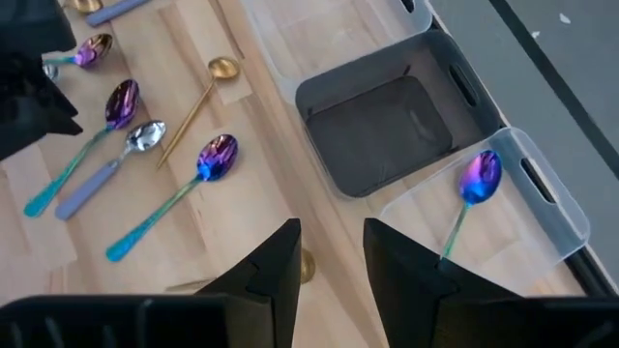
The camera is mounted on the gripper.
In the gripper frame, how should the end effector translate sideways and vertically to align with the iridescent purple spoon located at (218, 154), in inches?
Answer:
4.6 inches left, 2.1 inches down
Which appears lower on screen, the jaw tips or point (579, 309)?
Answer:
point (579, 309)
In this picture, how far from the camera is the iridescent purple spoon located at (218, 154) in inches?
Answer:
14.7 inches
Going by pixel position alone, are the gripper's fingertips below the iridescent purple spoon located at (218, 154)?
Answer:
yes
